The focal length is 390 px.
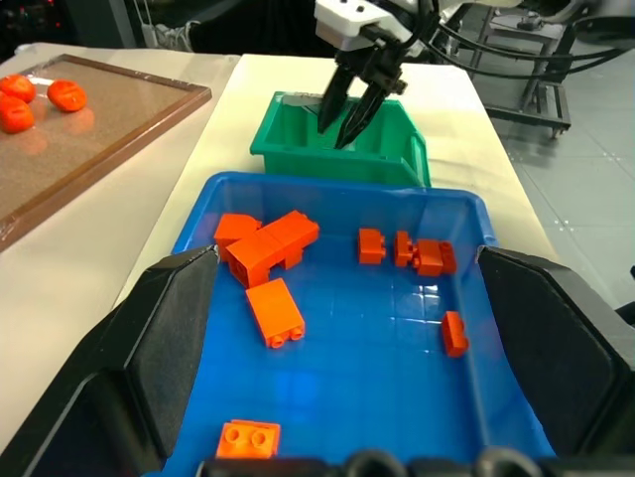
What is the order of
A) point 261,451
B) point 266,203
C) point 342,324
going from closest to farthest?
point 261,451
point 342,324
point 266,203

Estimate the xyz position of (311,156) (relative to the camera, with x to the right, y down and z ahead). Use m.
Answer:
(-0.005, -0.070, 0.324)

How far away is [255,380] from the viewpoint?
25.3 centimetres

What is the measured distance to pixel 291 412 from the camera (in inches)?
9.43

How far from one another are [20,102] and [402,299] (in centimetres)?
46.1

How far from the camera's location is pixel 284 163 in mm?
332

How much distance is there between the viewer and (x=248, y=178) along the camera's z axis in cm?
31.8

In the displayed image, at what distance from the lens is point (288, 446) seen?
0.225 meters

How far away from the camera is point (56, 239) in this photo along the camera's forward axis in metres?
0.336

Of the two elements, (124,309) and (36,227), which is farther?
(36,227)

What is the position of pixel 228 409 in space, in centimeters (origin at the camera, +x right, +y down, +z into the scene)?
(-5.5, 10.4, 23.9)

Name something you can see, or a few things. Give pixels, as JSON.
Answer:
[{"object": "grey tiled floor", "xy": [585, 110]}]

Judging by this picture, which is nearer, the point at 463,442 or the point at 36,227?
the point at 463,442

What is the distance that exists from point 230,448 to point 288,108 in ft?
1.036

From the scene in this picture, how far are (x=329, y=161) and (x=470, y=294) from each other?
0.498 feet

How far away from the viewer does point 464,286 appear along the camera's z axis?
0.298 metres

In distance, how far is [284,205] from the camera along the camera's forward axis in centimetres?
32.9

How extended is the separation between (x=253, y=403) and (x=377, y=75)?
0.849ft
